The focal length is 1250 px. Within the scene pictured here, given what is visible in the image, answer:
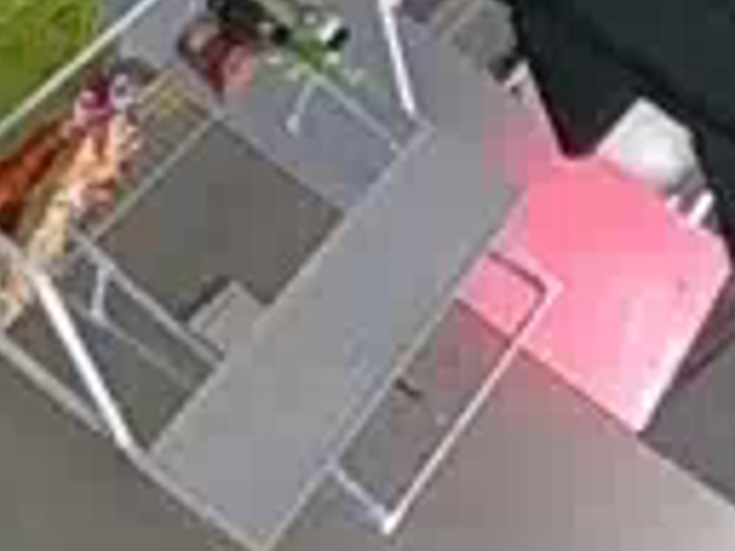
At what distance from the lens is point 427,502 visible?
212.6 cm

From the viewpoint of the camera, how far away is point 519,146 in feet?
8.530

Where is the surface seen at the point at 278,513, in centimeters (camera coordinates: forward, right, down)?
(158.6, -11.3, 29.7)

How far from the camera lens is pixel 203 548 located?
2003 millimetres

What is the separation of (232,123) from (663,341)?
3.105 feet

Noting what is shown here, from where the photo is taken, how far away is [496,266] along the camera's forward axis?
242.4 cm

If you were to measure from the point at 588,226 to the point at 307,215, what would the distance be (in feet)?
1.968

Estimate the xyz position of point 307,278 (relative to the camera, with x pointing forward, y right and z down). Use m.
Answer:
(1.756, -0.086, 0.002)

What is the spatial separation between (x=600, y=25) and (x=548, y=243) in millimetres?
667

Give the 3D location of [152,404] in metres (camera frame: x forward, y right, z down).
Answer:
(2.078, -0.358, 0.212)

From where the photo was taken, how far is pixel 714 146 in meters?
1.996

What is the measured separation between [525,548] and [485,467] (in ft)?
0.495

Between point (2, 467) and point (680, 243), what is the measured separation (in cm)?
141.9

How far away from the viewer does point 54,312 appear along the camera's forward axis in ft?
4.612

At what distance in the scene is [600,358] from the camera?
95.24 inches

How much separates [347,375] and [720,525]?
3.033 feet

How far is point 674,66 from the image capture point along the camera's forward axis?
1.939m

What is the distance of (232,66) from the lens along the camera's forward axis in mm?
1770
